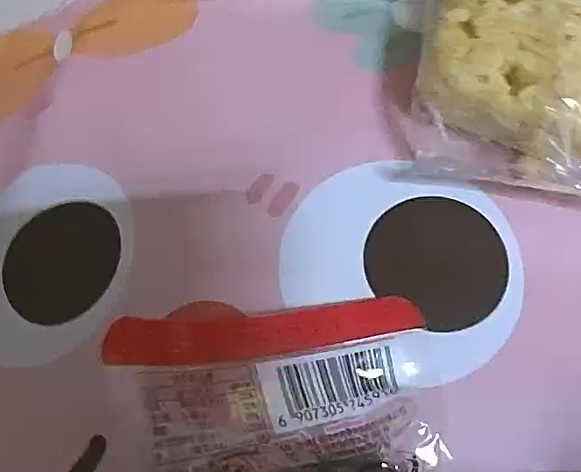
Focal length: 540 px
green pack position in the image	not in view
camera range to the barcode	12.1 centimeters
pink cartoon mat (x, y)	column 210, row 103
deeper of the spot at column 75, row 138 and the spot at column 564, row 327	the spot at column 75, row 138
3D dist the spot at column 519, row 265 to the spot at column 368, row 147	5.7 centimeters
